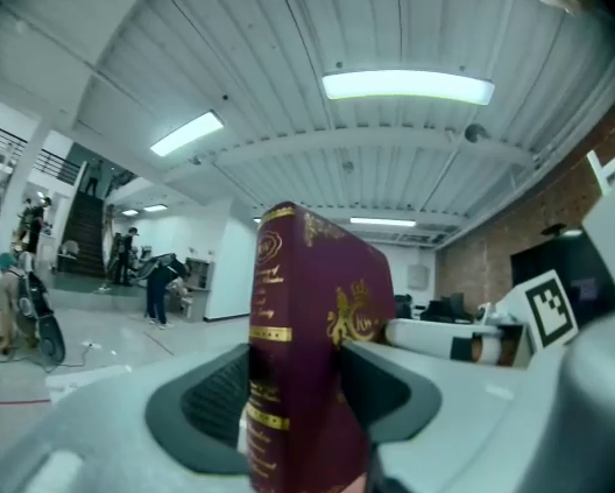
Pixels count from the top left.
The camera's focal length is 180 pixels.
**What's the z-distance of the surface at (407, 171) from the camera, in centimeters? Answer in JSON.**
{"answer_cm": 232.6}

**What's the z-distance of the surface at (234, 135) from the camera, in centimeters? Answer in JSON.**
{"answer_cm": 202.1}

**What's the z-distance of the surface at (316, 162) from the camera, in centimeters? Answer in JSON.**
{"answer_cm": 247.9}

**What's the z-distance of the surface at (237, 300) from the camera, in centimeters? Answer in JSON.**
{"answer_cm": 407.7}

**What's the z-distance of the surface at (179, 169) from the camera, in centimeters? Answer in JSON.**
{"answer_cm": 265.9}

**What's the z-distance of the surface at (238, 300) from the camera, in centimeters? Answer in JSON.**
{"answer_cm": 410.4}

